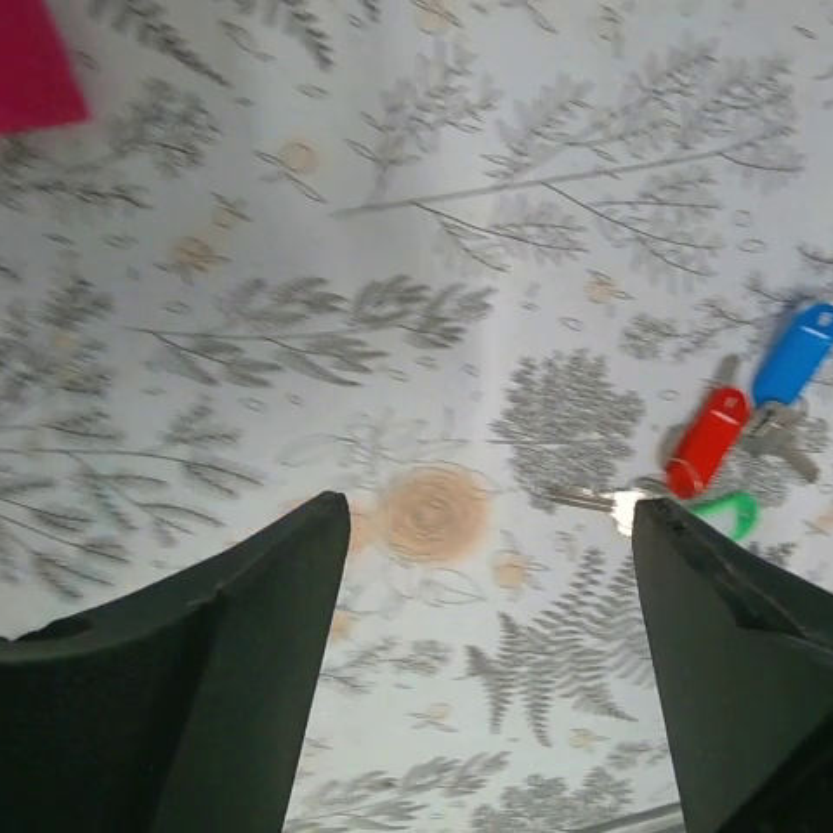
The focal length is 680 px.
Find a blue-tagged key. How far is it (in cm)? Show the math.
Position in the image: (802, 347)
Endpoints: (763, 404), (832, 306)
Apparent size = sqrt((832 - 763)^2 + (404 - 306)^2) = 120 px
Real size: about 4.5 cm
Distance from the camera = focal length * real size / apparent size = 680 * 4.5 / 120 = 25.5 cm
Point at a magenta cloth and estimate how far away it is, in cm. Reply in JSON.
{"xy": [7, 70], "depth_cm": 16.3}
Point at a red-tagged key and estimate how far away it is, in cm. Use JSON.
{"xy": [710, 438], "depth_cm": 26.7}
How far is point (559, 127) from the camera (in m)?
0.217
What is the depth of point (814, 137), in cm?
24.5
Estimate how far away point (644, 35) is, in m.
0.216
